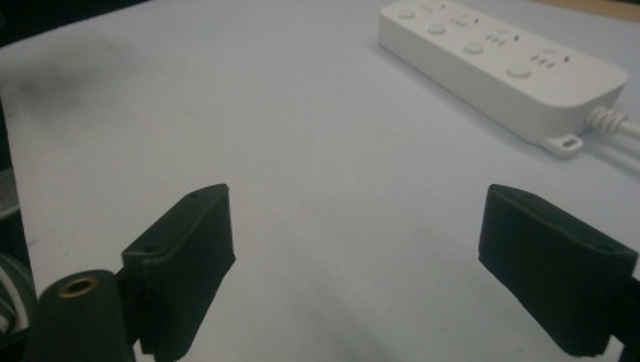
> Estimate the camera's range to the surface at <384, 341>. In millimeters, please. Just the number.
144
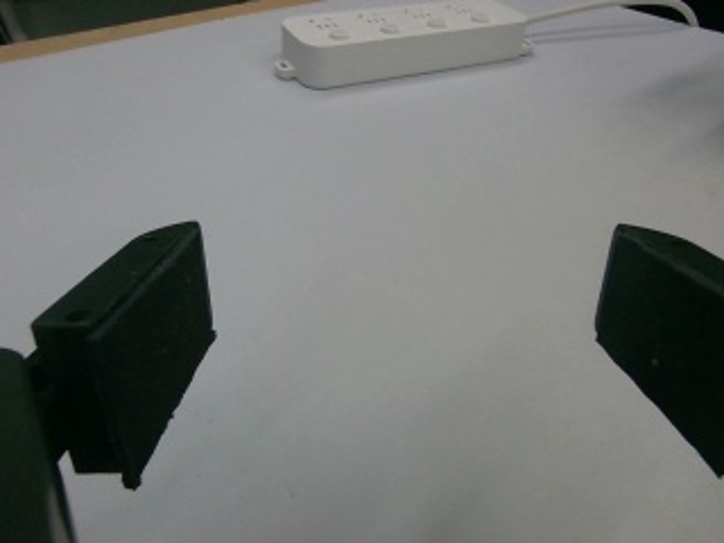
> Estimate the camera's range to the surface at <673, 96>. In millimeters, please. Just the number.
385
